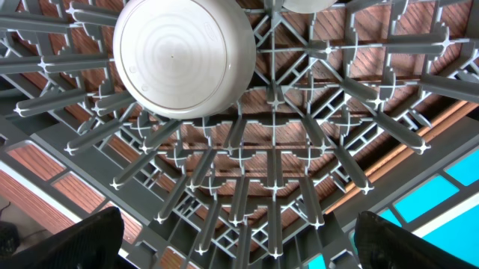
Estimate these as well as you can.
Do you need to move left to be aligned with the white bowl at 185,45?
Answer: yep
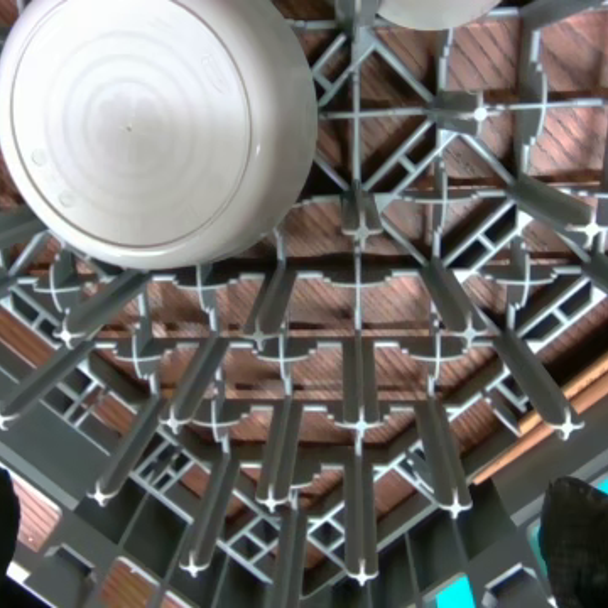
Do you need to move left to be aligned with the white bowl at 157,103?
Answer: yep
